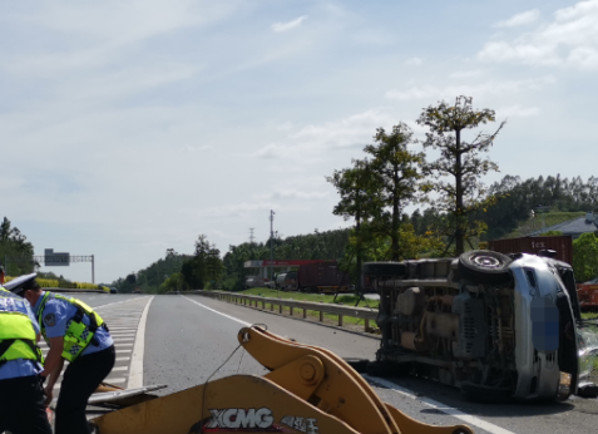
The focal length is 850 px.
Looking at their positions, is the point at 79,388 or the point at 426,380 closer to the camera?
the point at 79,388

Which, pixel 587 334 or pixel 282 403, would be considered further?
pixel 587 334

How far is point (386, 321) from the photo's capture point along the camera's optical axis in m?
12.4

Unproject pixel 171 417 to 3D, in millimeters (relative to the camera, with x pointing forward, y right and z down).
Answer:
(6652, -1017, 1598)

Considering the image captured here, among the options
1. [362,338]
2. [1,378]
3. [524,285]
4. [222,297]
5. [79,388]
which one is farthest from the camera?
[222,297]

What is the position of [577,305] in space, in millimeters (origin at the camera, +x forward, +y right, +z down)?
(10139, 3126, 1031)

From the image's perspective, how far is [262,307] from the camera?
4309 cm

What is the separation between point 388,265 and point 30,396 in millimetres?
8462

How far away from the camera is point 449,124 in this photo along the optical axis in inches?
1164

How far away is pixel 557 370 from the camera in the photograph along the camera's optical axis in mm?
9618

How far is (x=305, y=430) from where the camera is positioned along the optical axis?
6252 mm

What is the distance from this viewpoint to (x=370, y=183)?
116 feet

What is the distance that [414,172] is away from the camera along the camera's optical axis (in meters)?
34.7

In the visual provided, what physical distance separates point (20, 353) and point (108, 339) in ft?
6.54

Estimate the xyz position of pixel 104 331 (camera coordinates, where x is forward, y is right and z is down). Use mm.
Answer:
(6248, -1457, 861)

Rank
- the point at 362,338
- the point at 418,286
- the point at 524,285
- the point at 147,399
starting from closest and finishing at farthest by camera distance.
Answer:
1. the point at 147,399
2. the point at 524,285
3. the point at 418,286
4. the point at 362,338

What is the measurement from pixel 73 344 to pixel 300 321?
76.3ft

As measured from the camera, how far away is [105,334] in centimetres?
629

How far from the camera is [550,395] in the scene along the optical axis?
32.1 ft

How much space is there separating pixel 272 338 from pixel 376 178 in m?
28.7

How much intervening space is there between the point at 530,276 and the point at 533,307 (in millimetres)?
350

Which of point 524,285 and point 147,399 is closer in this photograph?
point 147,399

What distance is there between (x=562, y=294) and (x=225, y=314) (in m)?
26.1
